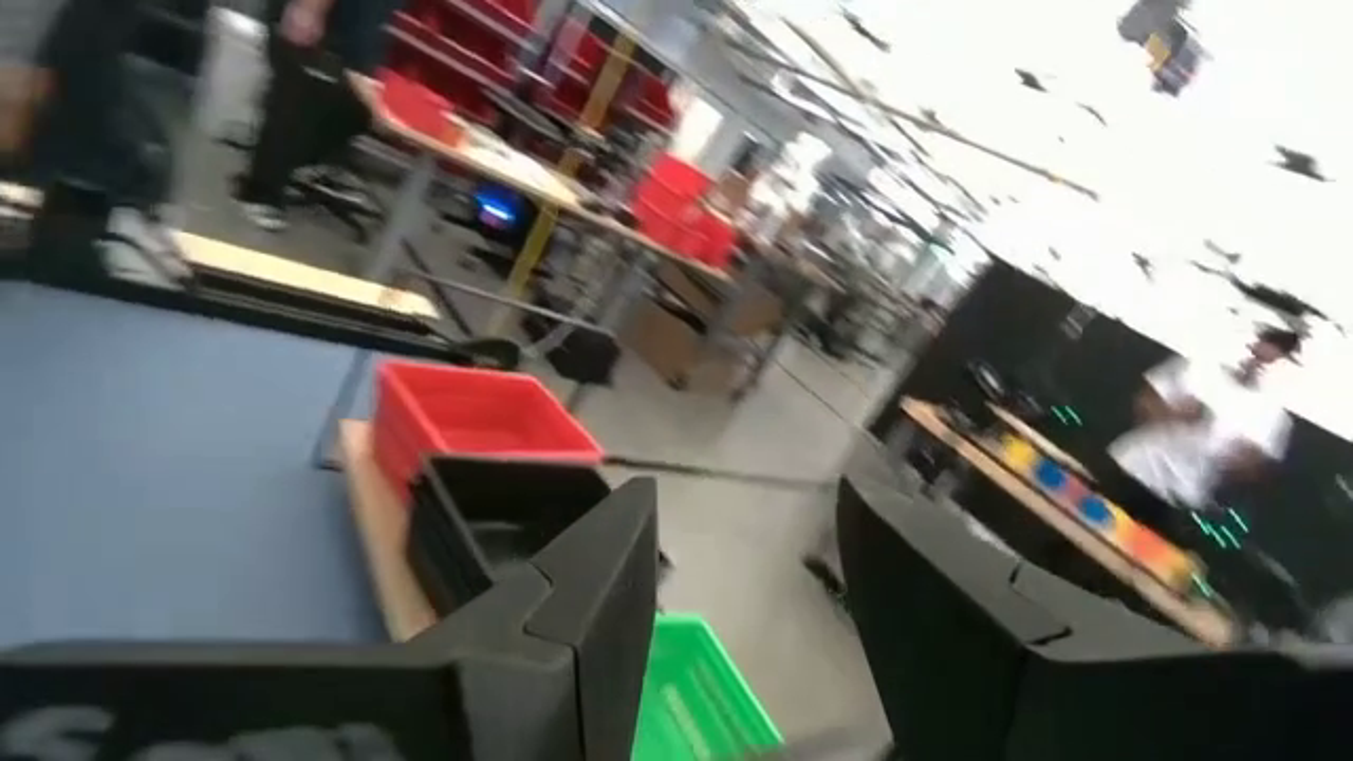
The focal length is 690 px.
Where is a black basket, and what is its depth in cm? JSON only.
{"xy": [495, 506], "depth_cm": 46.9}
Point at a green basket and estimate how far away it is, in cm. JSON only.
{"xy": [702, 717], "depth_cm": 41.4}
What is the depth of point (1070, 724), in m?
0.052
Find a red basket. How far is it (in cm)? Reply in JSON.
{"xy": [453, 411], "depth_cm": 52.8}
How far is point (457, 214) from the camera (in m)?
3.487
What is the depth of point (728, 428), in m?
3.683
